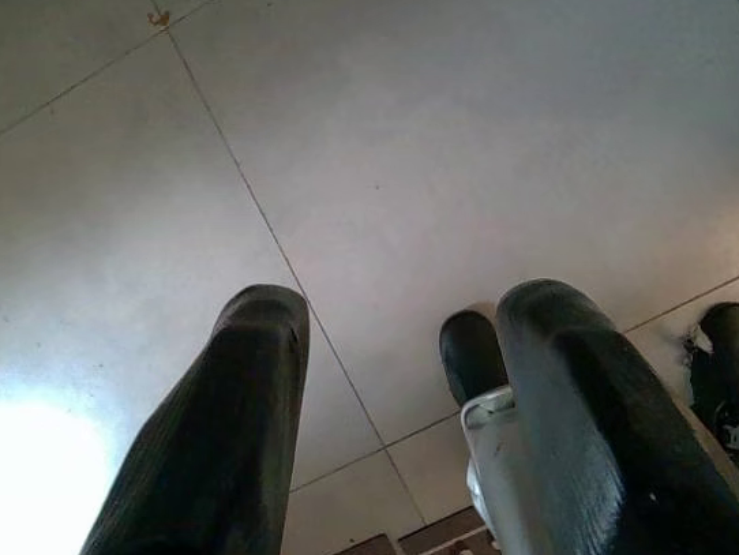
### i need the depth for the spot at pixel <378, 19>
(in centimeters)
65 centimeters.

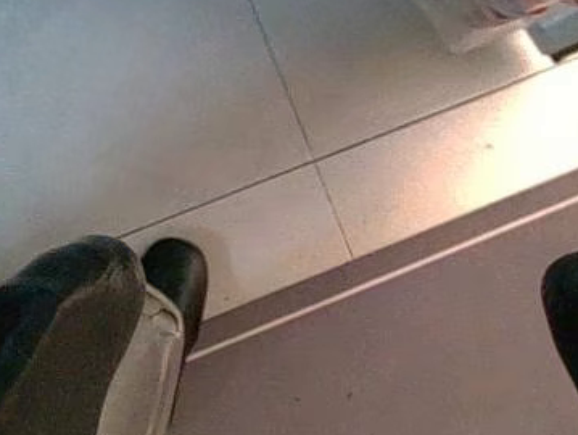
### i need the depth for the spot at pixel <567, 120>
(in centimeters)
66 centimeters.

